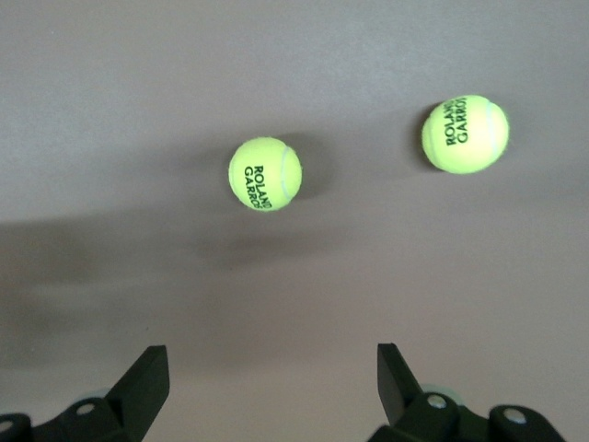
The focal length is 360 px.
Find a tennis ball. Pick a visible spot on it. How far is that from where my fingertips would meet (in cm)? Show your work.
Where the fingertips would meet: pixel (273, 352), depth: about 16.4 cm
Tennis ball: pixel (465, 133), depth: about 28.6 cm
Forward = object depth - fingertip depth = 28.6 - 16.4 = 12.2 cm
Right of the fingertips: about 14.7 cm
Down from the fingertips: about -13.2 cm
Distance = sqrt(forward^2 + right^2 + down^2) = sqrt(12.2^2 + 14.7^2 + (-13.2)^2) = 23.2 cm
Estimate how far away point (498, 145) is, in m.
0.291
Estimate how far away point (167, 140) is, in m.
0.360
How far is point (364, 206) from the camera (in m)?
0.372
